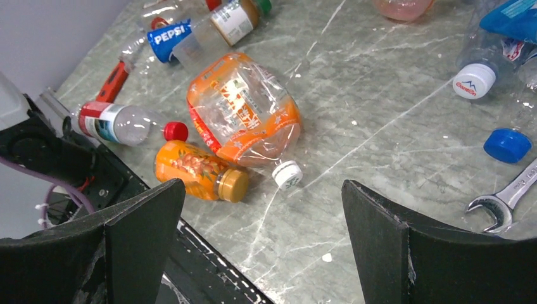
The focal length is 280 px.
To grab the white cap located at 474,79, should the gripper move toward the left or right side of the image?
right
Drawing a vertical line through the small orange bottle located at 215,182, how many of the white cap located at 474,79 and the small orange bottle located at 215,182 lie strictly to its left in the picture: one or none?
none
